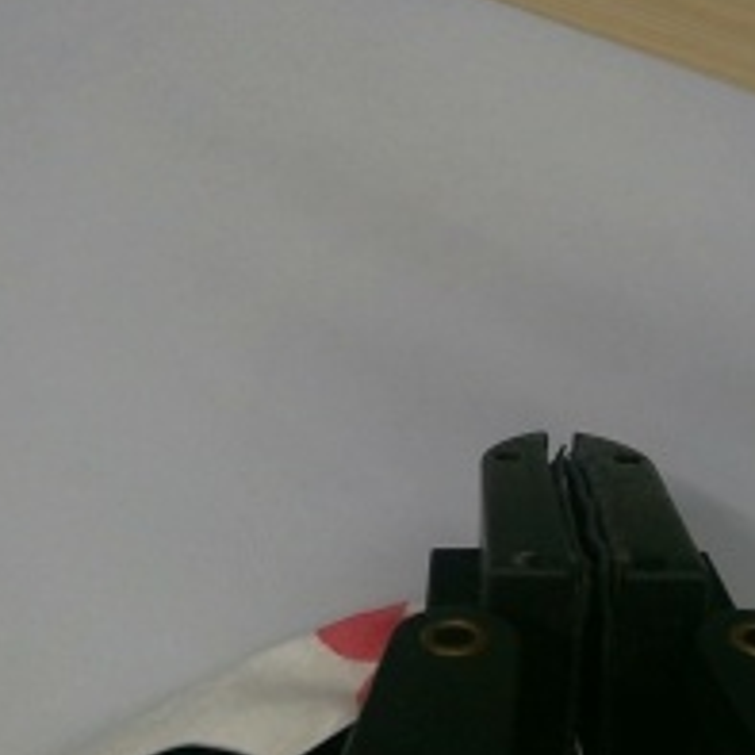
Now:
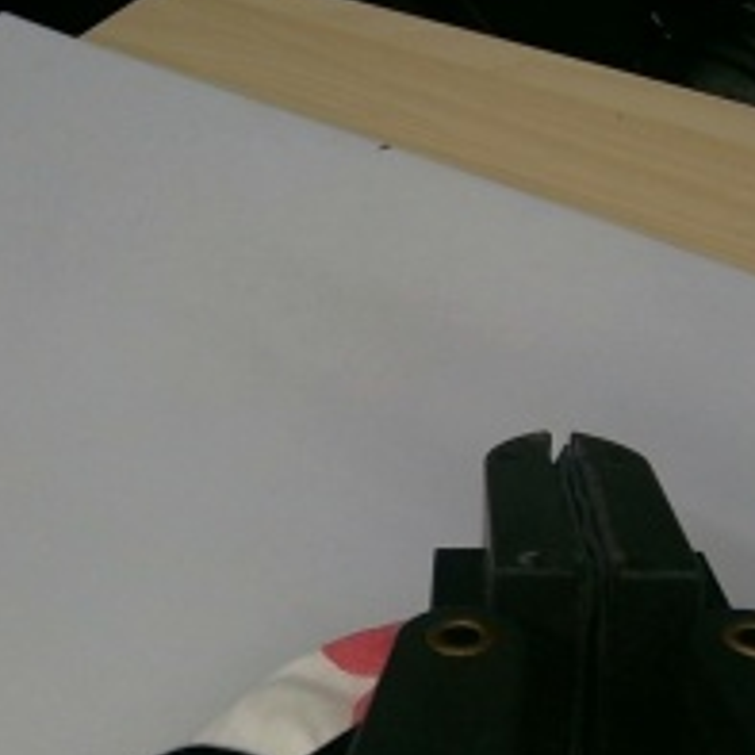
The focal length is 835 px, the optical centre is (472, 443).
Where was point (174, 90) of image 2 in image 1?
out of view
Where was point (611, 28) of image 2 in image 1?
out of view
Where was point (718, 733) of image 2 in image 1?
on the gripper
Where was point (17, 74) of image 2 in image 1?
out of view
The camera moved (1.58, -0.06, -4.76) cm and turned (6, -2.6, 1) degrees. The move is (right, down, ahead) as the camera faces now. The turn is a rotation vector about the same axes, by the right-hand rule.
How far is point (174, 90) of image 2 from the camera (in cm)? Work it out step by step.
In image 1: out of view, so can't triangulate
Depth ≈ 29.5 cm
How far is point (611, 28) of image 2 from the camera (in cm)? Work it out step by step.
In image 1: out of view, so can't triangulate
Depth ≈ 122.0 cm
